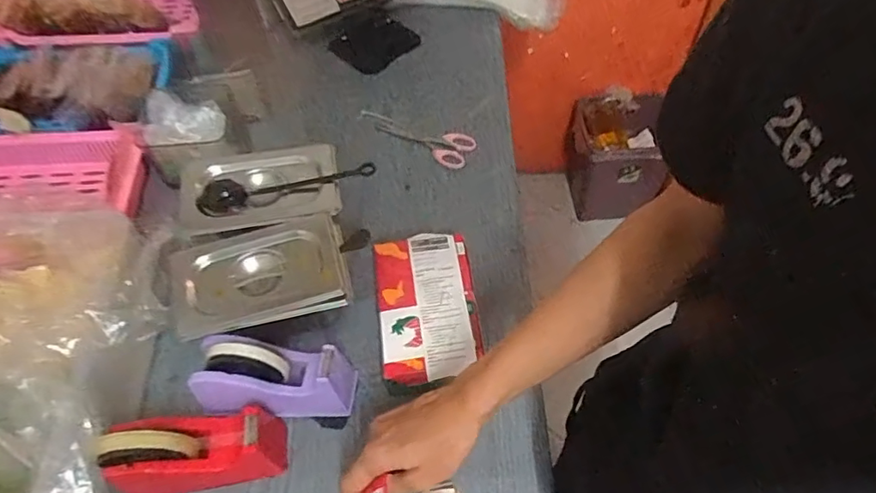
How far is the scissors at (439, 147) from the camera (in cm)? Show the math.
Edges: (361, 116), (477, 143)
Physical size across the line of sight ~ 18.3 cm
Size in the image = sqrt((477 - 361)**2 + (143 - 116)**2) = 119 px
Focal length ~ 560 px
Depth = focal length * physical size / size in the image = 560 * 18.3 / 119 = 86.1 cm
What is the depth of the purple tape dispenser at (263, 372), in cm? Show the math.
Edges: (190, 376), (356, 388)
Physical size across the line of sight ~ 18.1 cm
Size in the image = sqrt((356 - 190)**2 + (388 - 376)**2) = 166 px
Depth = focal length * physical size / size in the image = 560 * 18.1 / 166 = 61.1 cm
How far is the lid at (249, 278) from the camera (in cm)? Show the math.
Edges: (170, 296), (344, 257)
Physical size across the line of sight ~ 19.4 cm
Size in the image = sqrt((344 - 170)**2 + (296 - 257)**2) = 178 px
Depth = focal length * physical size / size in the image = 560 * 19.4 / 178 = 61.0 cm
